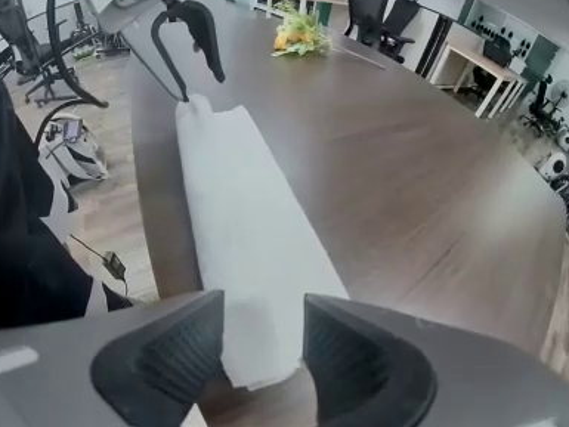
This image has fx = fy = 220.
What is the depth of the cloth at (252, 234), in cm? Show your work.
True size: about 10.3 cm
Edge pixels: (197, 248), (307, 221)
Apparent size = sqrt((307 - 197)^2 + (248 - 221)^2) = 113 px
Depth = focal length * true size / apparent size = 220 * 10.3 / 113 = 20.1 cm
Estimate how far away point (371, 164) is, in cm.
27.3
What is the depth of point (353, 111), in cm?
35.9
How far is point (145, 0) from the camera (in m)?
0.146
